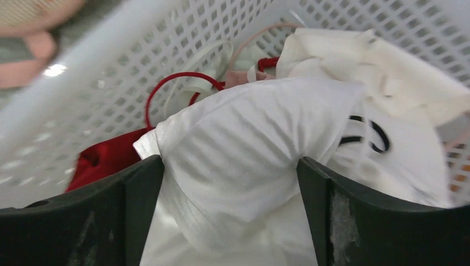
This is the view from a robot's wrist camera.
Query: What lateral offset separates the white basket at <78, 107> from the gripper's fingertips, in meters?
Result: 0.09 to the left
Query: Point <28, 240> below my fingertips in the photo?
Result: yes
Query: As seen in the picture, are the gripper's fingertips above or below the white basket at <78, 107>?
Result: below
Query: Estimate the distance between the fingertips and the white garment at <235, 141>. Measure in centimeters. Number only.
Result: 2
